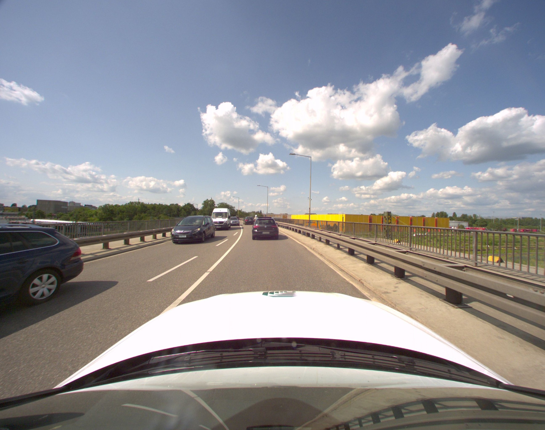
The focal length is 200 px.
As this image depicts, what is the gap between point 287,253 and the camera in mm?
8046

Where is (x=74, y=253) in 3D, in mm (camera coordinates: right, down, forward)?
(-4379, 858, 4419)

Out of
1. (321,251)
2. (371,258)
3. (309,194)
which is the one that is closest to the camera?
(371,258)

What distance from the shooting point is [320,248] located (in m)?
8.81

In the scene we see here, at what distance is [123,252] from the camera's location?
908cm

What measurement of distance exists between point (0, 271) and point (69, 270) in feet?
3.86

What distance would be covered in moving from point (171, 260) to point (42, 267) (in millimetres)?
3567

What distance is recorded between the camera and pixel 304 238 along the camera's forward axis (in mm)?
12574

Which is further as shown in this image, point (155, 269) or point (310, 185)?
point (310, 185)

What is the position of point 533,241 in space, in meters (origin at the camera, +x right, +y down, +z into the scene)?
(5.41, 0.58, 4.29)

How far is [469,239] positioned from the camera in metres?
5.73

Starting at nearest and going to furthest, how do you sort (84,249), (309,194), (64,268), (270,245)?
1. (64,268)
2. (84,249)
3. (270,245)
4. (309,194)

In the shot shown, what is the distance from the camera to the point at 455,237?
19.9 ft

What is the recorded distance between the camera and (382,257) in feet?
15.2

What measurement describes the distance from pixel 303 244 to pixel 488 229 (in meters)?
6.74

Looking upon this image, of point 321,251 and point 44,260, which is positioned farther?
point 321,251

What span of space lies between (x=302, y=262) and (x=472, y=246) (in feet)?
15.3

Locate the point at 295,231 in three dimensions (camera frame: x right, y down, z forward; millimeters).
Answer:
(1696, 1556, 17758)

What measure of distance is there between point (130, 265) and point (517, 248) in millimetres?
10344

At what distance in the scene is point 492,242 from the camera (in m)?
5.11

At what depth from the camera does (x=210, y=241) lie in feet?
41.6

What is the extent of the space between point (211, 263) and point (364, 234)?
28.5 ft
